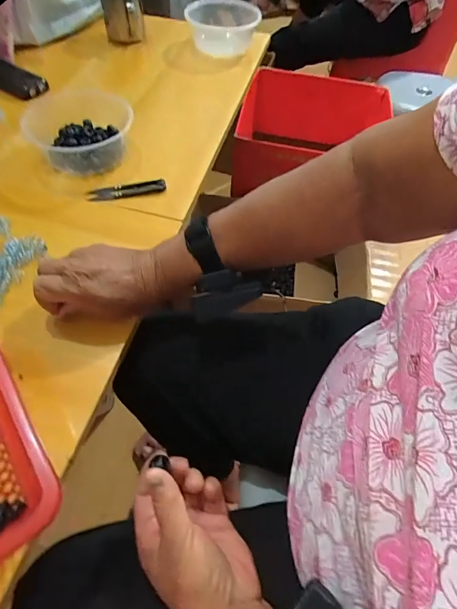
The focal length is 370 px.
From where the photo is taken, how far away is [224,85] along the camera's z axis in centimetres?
73.8

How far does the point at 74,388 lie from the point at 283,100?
38.23 inches

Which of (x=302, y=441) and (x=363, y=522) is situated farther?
(x=302, y=441)

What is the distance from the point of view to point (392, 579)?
184mm

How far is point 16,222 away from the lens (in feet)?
1.48

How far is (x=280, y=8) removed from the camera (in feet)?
6.76

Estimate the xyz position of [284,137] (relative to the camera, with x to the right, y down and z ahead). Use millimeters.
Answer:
(168, -505, 1124)

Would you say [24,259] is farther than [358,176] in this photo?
Yes

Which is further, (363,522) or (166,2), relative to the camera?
(166,2)

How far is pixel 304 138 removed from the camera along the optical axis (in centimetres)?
112.3

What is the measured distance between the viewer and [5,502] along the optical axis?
294mm

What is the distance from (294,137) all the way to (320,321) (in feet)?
2.90

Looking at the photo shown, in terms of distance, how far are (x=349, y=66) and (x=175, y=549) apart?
1414 millimetres

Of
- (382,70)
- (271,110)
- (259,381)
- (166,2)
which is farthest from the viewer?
(166,2)

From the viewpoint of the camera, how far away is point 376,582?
0.19 m

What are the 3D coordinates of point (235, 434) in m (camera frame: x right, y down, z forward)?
(0.008, 0.142, 0.406)

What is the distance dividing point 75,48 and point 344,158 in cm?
67.7

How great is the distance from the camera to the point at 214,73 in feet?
2.32

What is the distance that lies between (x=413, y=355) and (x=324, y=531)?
0.14 metres

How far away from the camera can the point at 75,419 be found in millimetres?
339

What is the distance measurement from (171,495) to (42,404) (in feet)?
0.50

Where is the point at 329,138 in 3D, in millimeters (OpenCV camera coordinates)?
(305, -502, 1121)

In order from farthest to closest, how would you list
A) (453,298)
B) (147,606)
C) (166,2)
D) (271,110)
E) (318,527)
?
1. (166,2)
2. (271,110)
3. (147,606)
4. (318,527)
5. (453,298)
